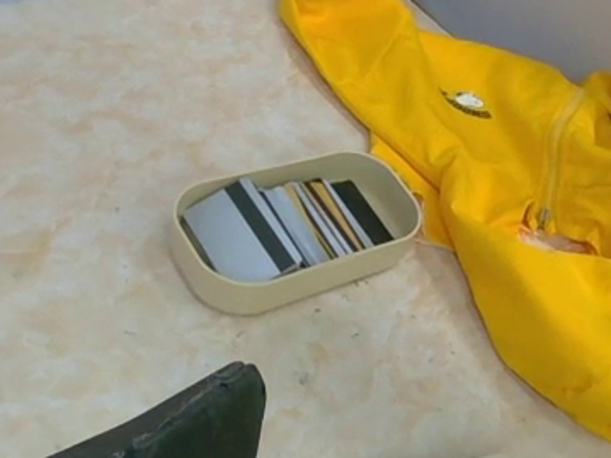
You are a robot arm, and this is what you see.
**Question:** Is the spot at pixel column 92, row 174 more remote from the camera than the spot at pixel column 80, row 320? True or false?
**Answer:** True.

**Question:** Would you say the spot at pixel column 228, row 276 is behind the spot at pixel column 368, row 21, depth-wise, from the camera's view? True or false?
**Answer:** False.

**Question:** As seen in the photo, which lies farther from the camera: the spot at pixel column 222, row 319 or the spot at pixel column 511, row 167?
**Answer:** spot at pixel column 511, row 167

**Question:** Is the spot at pixel column 588, row 230 less than 500mm away from where the picture was taken? True or false?
**Answer:** False.

**Question:** Estimate the true distance between the spot at pixel column 222, row 319 and the spot at pixel column 368, row 21. Give it in millimetres.
**Answer:** 412

